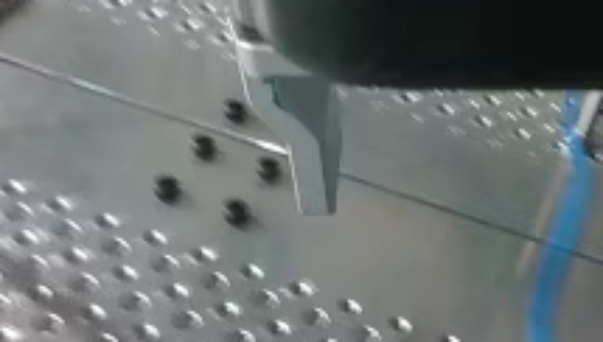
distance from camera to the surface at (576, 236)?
approx. 0.358 m
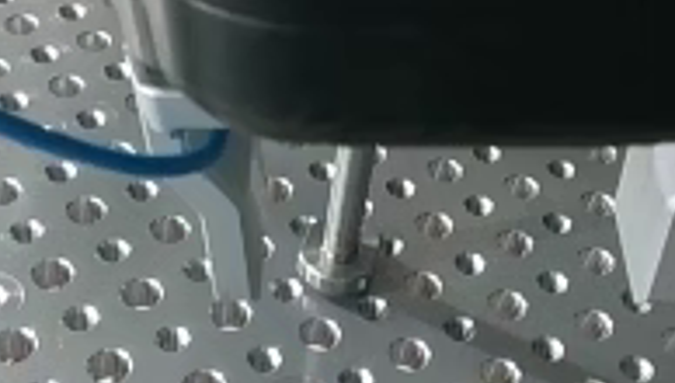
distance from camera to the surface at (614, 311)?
approx. 0.242 m
